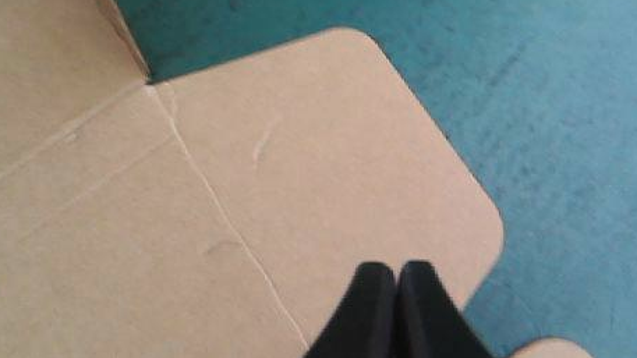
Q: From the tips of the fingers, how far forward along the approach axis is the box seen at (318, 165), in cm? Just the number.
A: 18.1
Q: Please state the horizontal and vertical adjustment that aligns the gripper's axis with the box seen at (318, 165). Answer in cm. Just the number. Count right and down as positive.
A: (-3.2, 5.1)
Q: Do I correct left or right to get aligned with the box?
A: left
